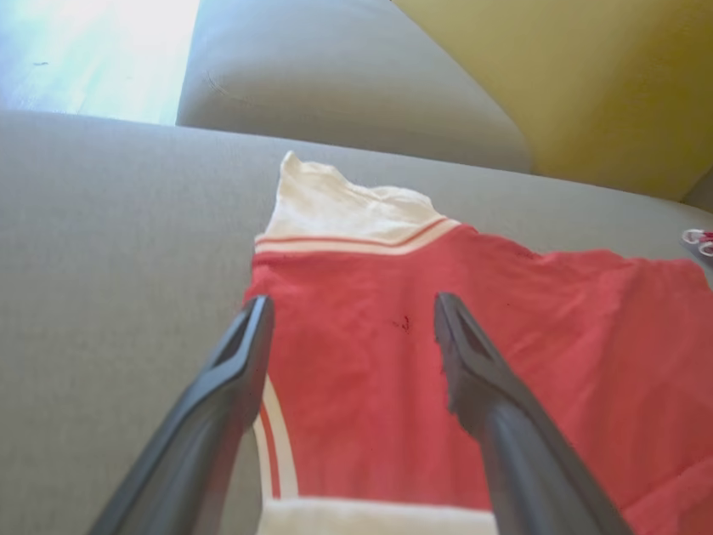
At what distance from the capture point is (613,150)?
682 mm

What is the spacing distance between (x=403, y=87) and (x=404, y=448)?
0.586 m

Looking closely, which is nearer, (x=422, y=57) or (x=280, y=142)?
(x=280, y=142)

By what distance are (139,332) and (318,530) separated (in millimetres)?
126

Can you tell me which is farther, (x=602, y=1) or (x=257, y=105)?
(x=602, y=1)

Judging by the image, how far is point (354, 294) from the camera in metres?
0.258

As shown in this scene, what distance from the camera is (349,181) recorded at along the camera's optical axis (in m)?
0.362

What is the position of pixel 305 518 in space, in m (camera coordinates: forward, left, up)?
(0.175, 0.021, -0.103)

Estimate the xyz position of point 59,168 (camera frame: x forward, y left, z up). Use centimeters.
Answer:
(28.4, 21.3, 7.1)

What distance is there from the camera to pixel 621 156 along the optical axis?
2.266ft

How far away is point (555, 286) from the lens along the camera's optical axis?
320 mm

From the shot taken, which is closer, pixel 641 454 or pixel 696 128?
pixel 641 454

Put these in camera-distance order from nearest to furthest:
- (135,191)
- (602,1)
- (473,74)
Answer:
(135,191) < (602,1) < (473,74)

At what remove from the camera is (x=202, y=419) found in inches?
2.93

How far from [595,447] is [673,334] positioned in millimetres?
150

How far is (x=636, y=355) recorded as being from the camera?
0.949ft

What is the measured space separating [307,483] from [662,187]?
84.0 centimetres

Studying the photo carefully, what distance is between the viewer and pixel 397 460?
200 mm

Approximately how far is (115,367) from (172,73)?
50.77 inches

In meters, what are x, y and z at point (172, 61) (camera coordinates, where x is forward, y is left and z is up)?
(1.271, 0.594, 0.665)

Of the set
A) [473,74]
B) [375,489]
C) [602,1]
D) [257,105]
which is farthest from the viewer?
[473,74]

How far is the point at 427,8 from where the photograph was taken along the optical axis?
1104 mm

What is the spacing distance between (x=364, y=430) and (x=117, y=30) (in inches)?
65.31
